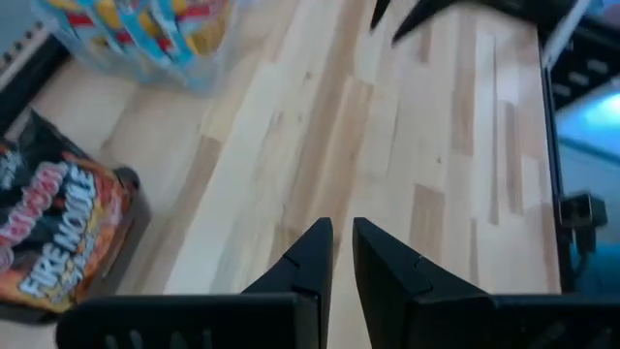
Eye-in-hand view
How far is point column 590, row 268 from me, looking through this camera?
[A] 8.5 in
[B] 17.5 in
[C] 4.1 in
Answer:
[B] 17.5 in
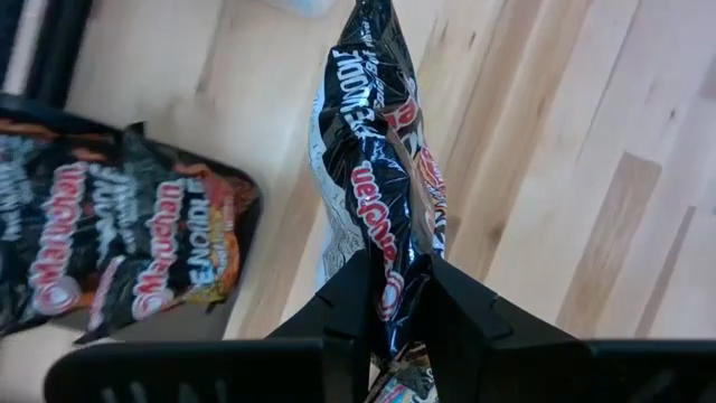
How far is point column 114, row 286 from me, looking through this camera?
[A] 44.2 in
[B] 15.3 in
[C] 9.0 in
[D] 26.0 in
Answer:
[C] 9.0 in
